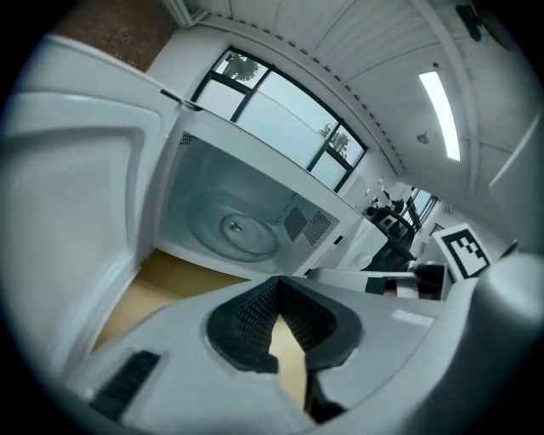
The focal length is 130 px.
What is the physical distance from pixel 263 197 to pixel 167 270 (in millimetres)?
360

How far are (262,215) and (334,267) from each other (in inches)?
12.30

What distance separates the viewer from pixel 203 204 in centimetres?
35.5

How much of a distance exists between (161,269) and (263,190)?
1.220 feet

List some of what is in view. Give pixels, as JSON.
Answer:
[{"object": "round glass turntable plate", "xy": [240, 233]}]

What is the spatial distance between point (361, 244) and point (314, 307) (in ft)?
0.710

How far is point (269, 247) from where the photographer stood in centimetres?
35.6

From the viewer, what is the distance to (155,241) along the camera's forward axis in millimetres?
178

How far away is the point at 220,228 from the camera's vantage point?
0.315 metres

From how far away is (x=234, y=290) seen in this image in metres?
0.080

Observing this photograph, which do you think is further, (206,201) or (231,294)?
(206,201)

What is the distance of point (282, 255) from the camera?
347mm

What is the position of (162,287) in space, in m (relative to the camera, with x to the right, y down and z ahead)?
(-0.182, 0.117, 0.157)

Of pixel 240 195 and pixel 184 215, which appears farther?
pixel 240 195

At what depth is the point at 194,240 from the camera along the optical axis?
228 millimetres

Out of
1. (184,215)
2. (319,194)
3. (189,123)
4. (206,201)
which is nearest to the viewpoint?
(189,123)

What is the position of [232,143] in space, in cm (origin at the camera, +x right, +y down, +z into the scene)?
(-4.8, -8.8, 13.6)

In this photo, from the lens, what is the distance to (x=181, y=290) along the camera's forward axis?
17.1 centimetres
